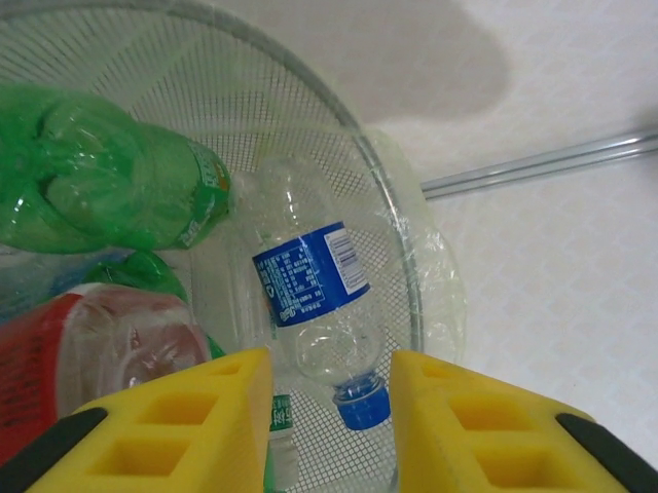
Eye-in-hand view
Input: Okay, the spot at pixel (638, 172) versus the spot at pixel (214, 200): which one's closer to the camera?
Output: the spot at pixel (214, 200)
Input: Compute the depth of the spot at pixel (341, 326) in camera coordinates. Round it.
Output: 8 inches
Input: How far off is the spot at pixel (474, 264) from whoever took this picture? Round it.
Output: 30 inches
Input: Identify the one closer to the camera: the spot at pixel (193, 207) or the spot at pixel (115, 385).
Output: the spot at pixel (115, 385)
